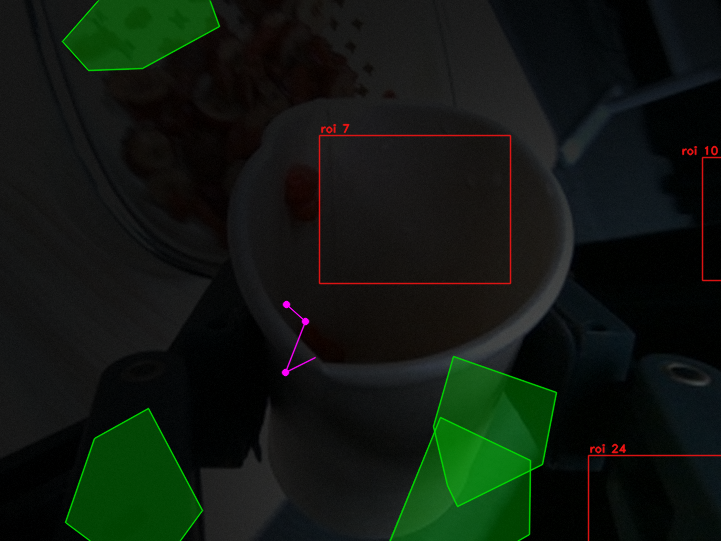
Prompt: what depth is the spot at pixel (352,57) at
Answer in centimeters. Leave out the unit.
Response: 19.9

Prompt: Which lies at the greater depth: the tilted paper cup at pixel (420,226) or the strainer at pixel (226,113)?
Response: strainer

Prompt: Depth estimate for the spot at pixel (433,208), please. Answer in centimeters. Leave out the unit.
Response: 12.0

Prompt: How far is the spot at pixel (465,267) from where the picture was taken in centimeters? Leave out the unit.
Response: 11.9

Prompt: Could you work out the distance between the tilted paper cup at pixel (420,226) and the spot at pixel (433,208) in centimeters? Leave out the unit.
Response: 0.7

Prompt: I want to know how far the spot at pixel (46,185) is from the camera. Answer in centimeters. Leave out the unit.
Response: 22.1

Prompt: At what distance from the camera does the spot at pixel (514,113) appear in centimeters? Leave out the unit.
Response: 42.5

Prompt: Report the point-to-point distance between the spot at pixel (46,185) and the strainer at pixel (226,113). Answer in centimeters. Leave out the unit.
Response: 12.7

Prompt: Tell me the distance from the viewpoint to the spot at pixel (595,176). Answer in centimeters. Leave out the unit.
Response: 169.7

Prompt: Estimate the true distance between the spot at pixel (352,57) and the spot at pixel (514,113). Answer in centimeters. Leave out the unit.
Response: 26.8

